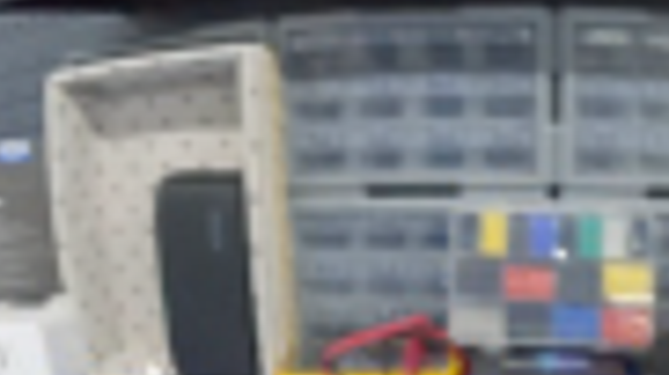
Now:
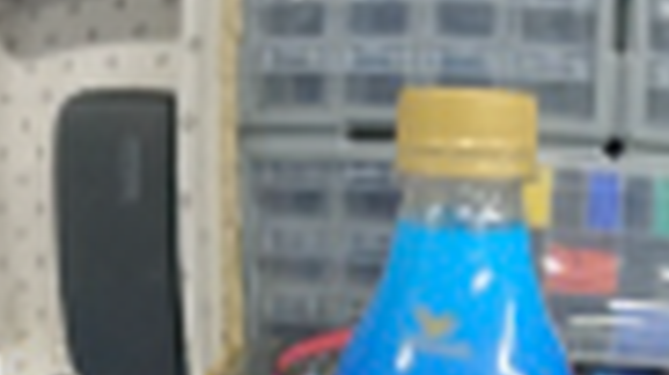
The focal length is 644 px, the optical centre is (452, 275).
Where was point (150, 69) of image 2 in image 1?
[217, 151]
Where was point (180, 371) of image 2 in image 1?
[253, 365]
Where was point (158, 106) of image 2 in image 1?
[231, 186]
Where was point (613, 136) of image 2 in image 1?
[553, 183]
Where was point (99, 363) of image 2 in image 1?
[195, 363]
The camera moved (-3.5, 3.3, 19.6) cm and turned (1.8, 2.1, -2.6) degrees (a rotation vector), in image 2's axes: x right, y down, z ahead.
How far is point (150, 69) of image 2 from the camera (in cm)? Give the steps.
Match in image 1: (217, 151)
Lens distortion: too large to triangulate
Depth: about 43.5 cm
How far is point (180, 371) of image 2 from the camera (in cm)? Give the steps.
Match in image 1: (253, 365)
Lens distortion: too large to triangulate
Depth: about 41.9 cm
